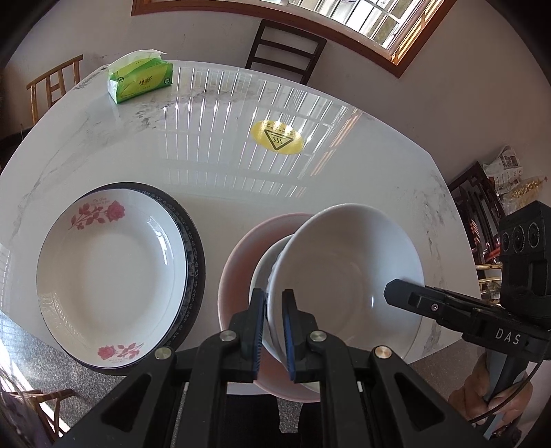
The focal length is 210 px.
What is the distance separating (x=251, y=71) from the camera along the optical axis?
47.4 centimetres

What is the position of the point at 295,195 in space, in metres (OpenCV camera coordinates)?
(0.035, -0.061, 0.298)

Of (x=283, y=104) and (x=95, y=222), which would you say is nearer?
(x=95, y=222)

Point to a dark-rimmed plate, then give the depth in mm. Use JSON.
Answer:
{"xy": [196, 255], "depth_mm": 184}

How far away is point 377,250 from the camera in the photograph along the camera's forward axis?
14.3 centimetres

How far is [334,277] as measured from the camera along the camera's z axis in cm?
15.1

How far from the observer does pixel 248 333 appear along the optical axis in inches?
3.22

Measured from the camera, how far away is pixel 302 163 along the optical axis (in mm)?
336

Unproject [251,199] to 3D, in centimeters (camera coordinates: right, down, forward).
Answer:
(-2.7, -5.1, 27.1)

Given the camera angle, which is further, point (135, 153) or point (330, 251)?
point (135, 153)

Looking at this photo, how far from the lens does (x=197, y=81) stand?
37.3 centimetres

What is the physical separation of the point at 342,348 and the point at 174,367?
0.207ft

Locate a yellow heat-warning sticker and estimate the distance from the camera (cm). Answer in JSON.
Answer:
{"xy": [276, 137], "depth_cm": 34.8}

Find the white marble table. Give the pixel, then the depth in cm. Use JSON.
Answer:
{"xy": [214, 162], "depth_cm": 28.0}

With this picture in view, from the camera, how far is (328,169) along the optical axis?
351 millimetres

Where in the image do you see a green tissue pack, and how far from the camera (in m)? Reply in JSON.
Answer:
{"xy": [141, 78], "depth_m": 0.268}

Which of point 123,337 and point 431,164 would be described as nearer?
point 123,337

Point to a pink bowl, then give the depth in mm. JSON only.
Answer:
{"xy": [238, 262], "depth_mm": 146}

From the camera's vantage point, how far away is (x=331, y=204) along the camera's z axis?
31.4 centimetres

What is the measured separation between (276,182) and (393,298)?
224 millimetres

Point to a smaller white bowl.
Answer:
(267, 262)

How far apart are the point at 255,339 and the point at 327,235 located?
87mm

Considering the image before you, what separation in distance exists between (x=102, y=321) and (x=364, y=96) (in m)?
1.478
